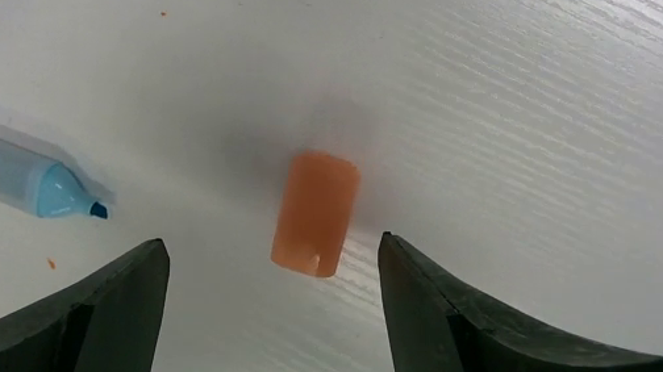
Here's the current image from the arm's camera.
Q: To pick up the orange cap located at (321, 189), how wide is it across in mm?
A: 25 millimeters.
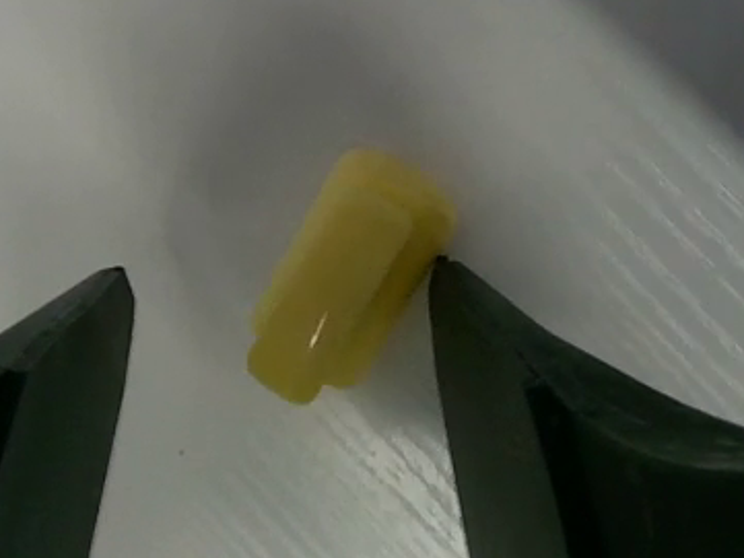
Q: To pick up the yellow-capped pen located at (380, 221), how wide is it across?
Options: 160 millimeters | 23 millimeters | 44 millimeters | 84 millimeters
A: 23 millimeters
